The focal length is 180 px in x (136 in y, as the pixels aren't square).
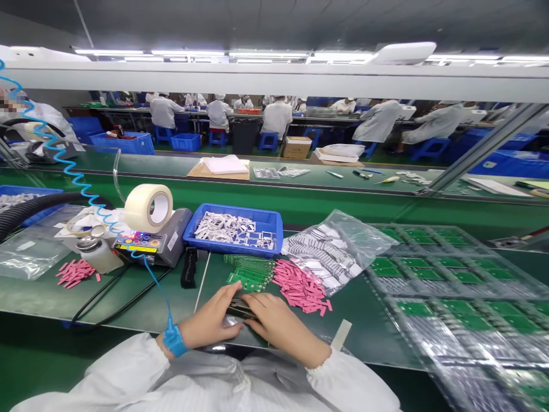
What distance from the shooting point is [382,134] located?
389.5 centimetres

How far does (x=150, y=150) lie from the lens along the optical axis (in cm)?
196.3

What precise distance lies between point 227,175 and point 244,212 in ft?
1.32

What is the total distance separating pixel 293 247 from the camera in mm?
531

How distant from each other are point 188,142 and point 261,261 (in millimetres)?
3727

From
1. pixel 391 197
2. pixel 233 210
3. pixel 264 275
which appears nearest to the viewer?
pixel 264 275

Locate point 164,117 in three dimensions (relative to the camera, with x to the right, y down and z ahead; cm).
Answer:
(-202.0, -223.3, 287.7)

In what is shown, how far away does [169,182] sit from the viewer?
1.34 m

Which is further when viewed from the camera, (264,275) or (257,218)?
(257,218)

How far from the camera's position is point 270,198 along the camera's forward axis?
1.26 m

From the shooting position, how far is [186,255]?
1.391ft

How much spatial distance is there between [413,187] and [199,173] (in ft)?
3.64

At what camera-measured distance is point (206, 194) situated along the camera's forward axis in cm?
135.0

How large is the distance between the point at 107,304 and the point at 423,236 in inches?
35.72

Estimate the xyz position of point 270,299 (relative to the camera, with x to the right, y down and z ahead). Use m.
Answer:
(-0.011, 0.238, 0.359)

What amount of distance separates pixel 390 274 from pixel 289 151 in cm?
322.1

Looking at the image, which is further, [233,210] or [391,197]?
[391,197]

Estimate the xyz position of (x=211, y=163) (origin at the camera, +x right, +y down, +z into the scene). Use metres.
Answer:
(-0.356, -0.328, 0.965)

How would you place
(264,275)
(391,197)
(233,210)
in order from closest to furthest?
(264,275), (233,210), (391,197)

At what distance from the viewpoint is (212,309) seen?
0.979 ft

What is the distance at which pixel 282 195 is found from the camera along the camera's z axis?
1192 mm

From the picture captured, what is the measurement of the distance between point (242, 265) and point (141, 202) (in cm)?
31.1
